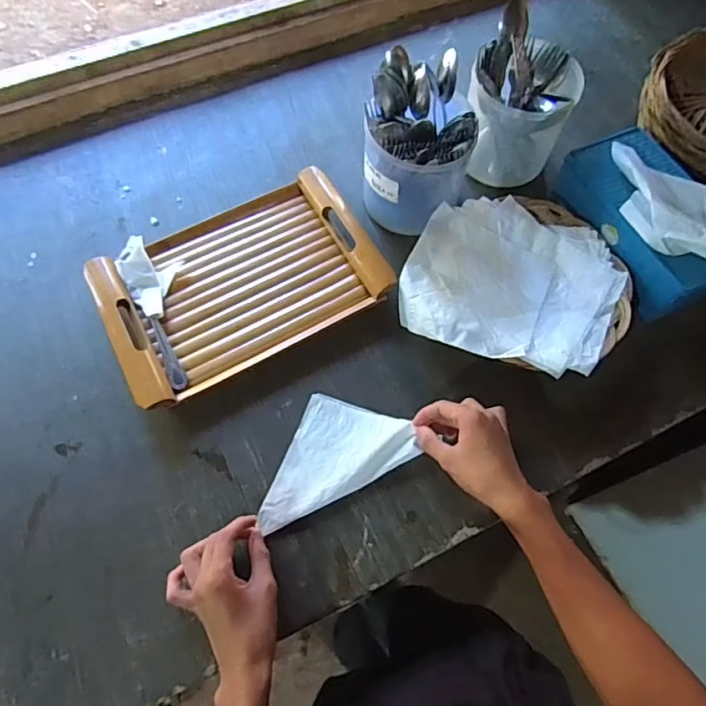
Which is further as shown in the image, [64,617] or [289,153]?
[289,153]

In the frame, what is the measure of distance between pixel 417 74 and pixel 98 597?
27.12 inches

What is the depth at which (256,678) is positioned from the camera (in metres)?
0.46

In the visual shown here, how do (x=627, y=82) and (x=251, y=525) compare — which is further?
(x=627, y=82)

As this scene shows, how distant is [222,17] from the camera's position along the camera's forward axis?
33.00 inches

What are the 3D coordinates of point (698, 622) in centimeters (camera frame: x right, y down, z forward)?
(71.4, 55.7, 108.1)

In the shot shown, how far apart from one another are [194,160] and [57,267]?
0.835 feet

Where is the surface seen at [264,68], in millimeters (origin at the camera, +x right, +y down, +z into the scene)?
(-146, -471, 869)

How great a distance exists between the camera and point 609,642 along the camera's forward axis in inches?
16.61

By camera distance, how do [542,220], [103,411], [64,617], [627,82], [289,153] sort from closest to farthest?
1. [64,617]
2. [103,411]
3. [542,220]
4. [289,153]
5. [627,82]

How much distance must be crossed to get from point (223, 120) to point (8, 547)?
662mm

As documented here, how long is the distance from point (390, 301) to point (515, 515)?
11.67 inches

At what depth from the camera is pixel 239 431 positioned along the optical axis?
616 millimetres

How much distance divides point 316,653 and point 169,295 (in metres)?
1.11

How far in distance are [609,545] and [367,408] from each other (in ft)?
3.36

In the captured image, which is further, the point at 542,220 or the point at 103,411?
the point at 542,220

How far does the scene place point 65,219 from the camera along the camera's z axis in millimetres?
746

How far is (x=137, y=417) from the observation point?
62.3 centimetres

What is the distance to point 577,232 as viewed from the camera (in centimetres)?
69.2

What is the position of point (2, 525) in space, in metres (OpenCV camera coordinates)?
(-0.383, 0.188, 0.572)

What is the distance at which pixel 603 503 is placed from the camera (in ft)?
4.23

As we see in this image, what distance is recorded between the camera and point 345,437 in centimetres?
60.8

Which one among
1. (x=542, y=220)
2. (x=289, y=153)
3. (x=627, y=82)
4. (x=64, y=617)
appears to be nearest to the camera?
(x=64, y=617)
